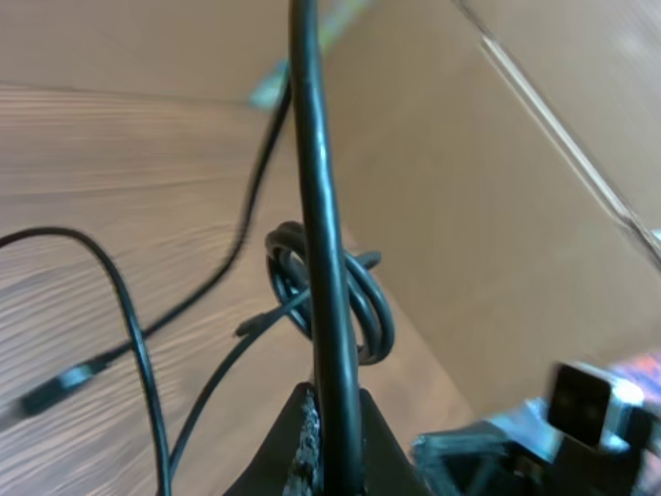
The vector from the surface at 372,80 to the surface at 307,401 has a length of 870 millimeters.
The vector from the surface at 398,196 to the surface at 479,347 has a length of 344 millimeters.
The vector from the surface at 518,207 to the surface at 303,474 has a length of 817 millimeters.
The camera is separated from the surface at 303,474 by 61 millimeters.
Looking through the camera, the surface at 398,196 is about 899 millimeters away.
